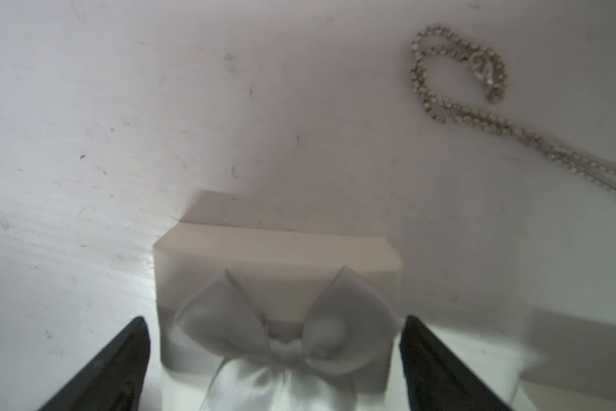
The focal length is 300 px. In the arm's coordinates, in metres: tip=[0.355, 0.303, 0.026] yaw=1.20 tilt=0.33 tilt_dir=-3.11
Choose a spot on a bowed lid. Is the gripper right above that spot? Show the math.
Bowed lid: at (276, 251)
Where the gripper would land: (277, 331)
Gap right in the picture: about 0.000 m
Gap up in the picture: about 0.025 m
Picture right, in the arm's axes = (cos(yaw), sin(yaw)) = (cos(1.20), sin(1.20)) = (0.362, 0.932)
Picture up, in the arm's axes = (-sin(yaw), cos(yaw)) = (-0.932, 0.362)
Move = gap right * picture right + gap up * picture up = 0.000 * (0.362, 0.932) + 0.025 * (-0.932, 0.362) = (-0.023, 0.009) m
New position = tip + move = (0.355, 0.303) + (-0.023, 0.009) = (0.332, 0.312) m
Length of the move = sqrt((-0.023)^2 + 0.009^2) = 0.025 m
Lined up (within 0.02 m)? 0.025 >= 0.02, so no
